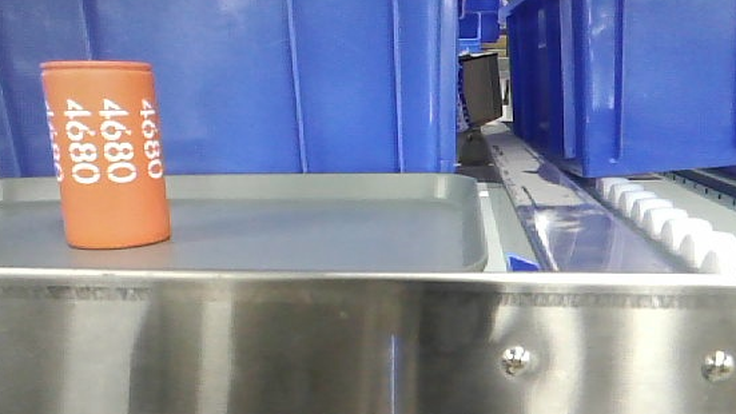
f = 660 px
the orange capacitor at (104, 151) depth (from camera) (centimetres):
28.8
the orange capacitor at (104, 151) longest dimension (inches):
3.2
